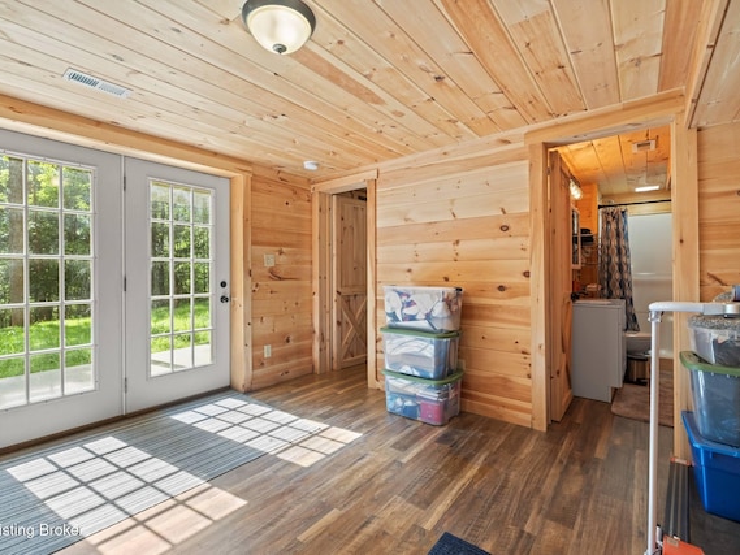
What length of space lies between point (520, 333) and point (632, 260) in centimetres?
353

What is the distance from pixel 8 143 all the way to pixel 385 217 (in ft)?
9.28

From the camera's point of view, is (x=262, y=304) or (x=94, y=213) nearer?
(x=94, y=213)

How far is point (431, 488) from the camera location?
6.73 feet

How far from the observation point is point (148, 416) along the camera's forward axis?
2943 millimetres

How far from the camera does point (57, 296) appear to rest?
8.31 feet

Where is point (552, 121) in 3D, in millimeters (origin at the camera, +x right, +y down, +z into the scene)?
(1260, -1086, 2663)

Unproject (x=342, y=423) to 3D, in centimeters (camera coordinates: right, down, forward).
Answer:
(-22, 114, 292)

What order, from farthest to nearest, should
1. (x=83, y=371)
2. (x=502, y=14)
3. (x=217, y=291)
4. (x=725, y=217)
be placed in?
(x=217, y=291)
(x=83, y=371)
(x=725, y=217)
(x=502, y=14)

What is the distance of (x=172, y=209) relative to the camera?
10.5 ft

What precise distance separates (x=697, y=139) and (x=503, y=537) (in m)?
2.42

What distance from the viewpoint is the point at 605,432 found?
2.80 meters

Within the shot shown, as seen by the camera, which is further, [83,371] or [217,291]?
[217,291]

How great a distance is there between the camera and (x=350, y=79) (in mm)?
2048

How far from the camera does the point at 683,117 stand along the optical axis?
2.24 metres

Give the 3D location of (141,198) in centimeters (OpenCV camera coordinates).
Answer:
(-188, -65, 298)

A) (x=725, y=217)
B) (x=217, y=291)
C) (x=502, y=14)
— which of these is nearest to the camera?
(x=502, y=14)

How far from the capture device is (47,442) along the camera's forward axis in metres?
2.46

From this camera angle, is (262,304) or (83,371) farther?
(262,304)

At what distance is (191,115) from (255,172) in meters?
1.22

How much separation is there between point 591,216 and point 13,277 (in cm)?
595

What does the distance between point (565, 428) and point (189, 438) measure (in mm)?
2741

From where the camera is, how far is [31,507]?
1.80 metres
